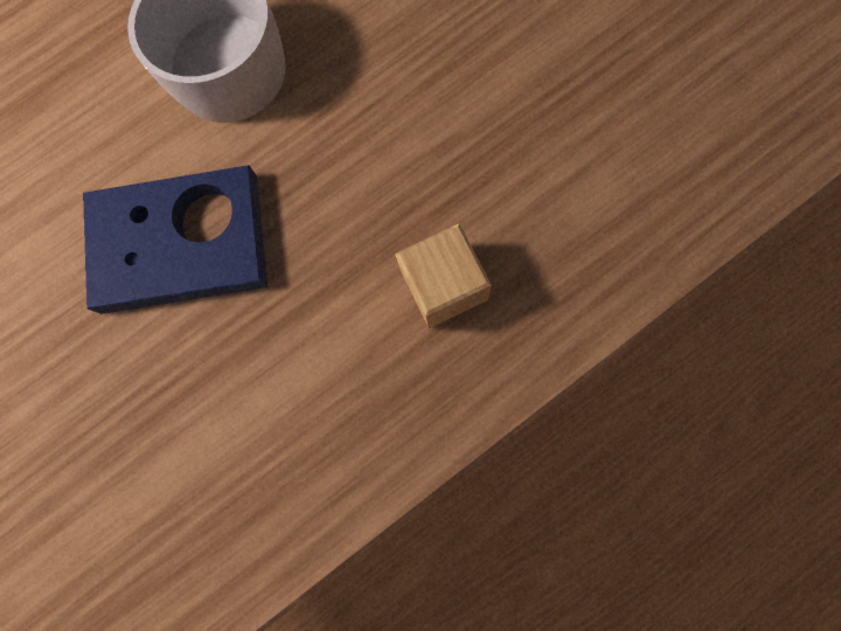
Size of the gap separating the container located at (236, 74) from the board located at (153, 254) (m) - 0.028 m
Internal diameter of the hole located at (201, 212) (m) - 0.027 m
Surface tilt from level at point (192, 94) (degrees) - 89 degrees
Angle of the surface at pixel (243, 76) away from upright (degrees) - 1 degree
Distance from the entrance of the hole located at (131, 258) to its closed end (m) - 0.003 m
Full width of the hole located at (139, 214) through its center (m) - 0.009 m
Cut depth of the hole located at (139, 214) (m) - 0.007 m
